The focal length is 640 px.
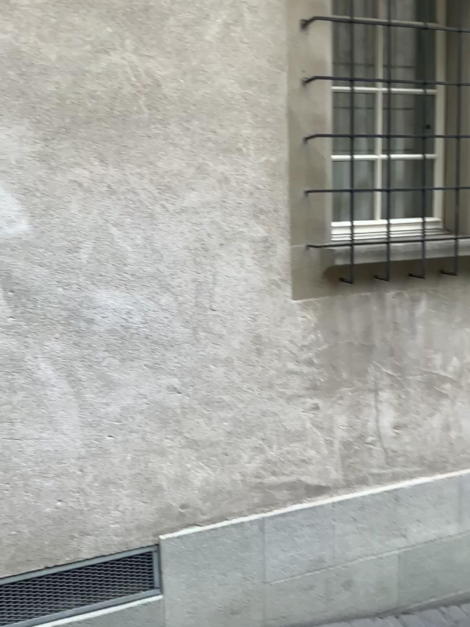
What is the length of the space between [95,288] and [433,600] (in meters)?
1.98

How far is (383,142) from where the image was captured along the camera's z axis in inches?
97.9

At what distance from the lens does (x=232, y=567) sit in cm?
241

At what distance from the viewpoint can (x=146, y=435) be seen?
2215 mm

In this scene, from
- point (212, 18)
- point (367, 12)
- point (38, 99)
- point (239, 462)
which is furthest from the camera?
point (367, 12)

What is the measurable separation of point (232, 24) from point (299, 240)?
30.2 inches

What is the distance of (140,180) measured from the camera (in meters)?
2.06

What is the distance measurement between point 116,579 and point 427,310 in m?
1.54

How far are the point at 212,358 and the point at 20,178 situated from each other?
34.1 inches

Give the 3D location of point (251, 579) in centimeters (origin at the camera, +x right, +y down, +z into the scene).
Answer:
(6, 100, 243)

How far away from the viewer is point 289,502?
248 centimetres

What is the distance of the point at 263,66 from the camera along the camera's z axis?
2149 mm

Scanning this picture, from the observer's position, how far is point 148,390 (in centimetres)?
219

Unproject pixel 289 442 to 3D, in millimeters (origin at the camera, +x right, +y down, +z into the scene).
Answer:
(207, 482, 2417)

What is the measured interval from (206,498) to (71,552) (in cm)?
49

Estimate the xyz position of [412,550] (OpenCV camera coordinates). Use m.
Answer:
(0.74, 0.99, 2.70)

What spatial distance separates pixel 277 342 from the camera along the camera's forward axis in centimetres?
234

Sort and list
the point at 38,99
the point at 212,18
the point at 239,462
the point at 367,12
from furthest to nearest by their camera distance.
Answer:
the point at 367,12
the point at 239,462
the point at 212,18
the point at 38,99

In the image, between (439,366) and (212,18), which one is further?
(439,366)

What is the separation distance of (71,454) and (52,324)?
437 millimetres

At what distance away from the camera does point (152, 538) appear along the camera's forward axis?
2289 mm

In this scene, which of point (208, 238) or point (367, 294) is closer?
point (208, 238)

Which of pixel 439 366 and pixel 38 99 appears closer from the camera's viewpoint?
pixel 38 99
